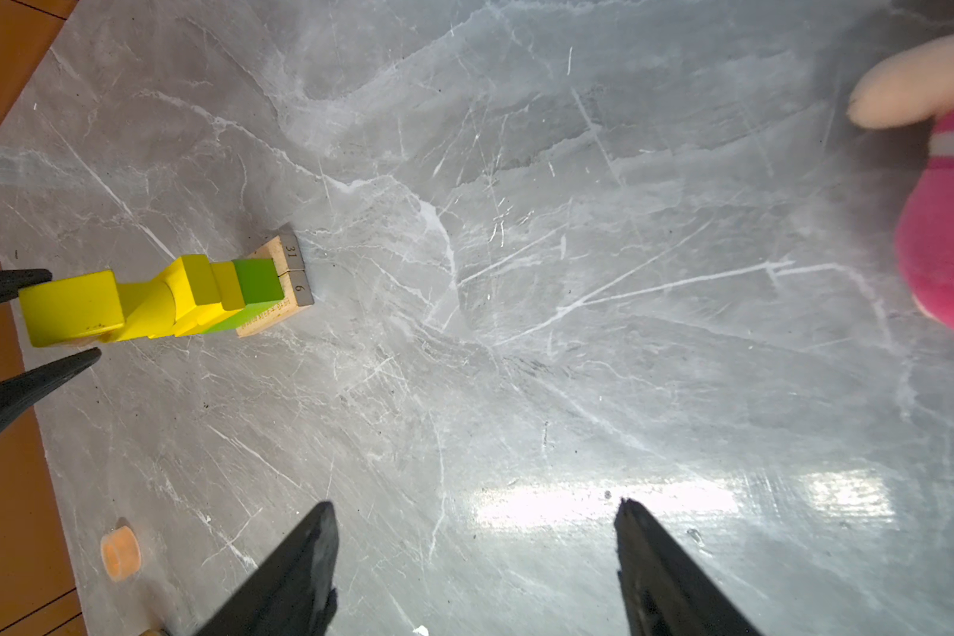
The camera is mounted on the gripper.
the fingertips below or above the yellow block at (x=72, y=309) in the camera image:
below
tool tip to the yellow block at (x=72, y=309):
22.8 centimetres
